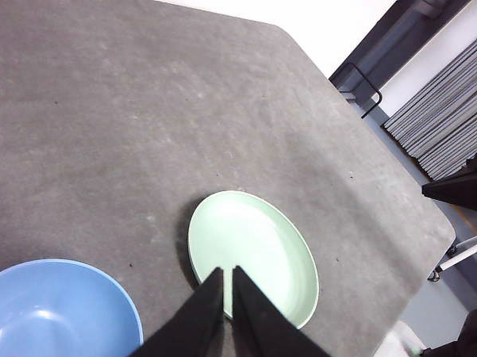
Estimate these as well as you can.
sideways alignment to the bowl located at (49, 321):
16.0 cm to the left.
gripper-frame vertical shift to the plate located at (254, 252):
18.3 cm down.
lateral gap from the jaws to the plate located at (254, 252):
3.4 cm to the right.
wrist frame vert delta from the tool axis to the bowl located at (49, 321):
15.1 cm down.
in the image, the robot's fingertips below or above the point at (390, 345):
Above.
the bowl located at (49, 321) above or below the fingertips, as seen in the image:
Below.
